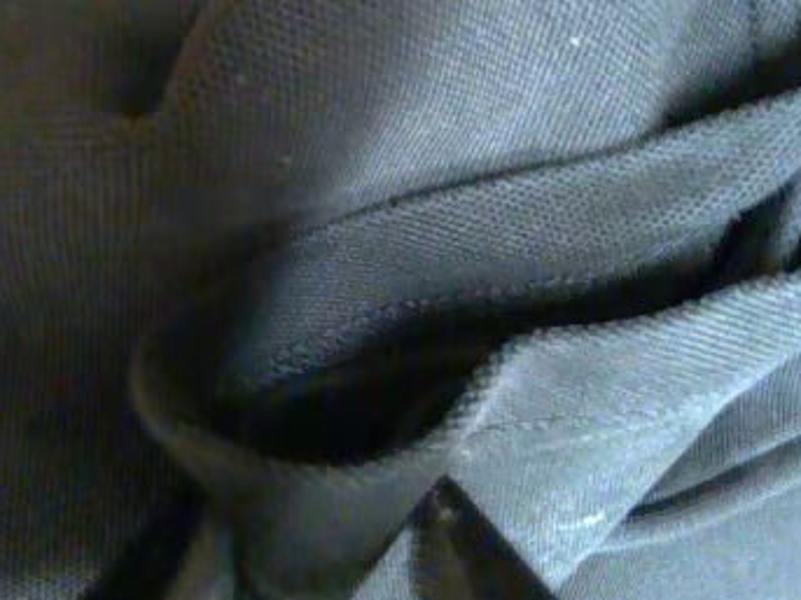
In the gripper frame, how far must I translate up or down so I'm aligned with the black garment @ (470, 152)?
Jog 1.7 in up.
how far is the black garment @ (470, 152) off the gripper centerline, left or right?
Approximately 0.7 in right.
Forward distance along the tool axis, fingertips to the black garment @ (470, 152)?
0.4 in from the fingertips.
